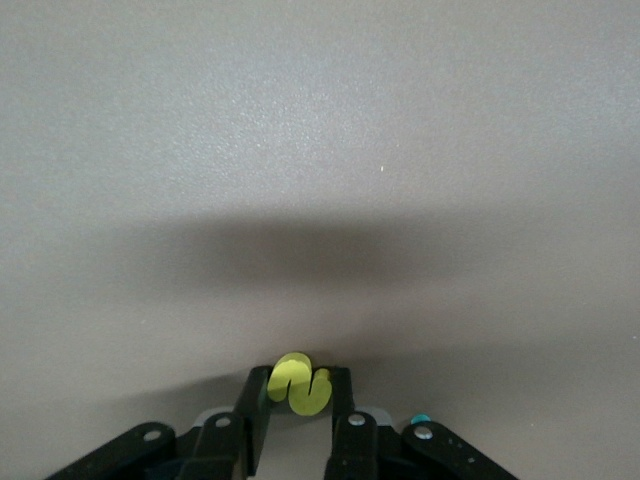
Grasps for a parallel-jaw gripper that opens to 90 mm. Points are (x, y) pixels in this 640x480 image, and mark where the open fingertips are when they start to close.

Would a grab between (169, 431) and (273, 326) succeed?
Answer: No

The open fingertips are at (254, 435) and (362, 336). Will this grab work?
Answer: Yes

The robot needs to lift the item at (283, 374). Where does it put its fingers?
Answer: [[246, 384], [351, 377]]

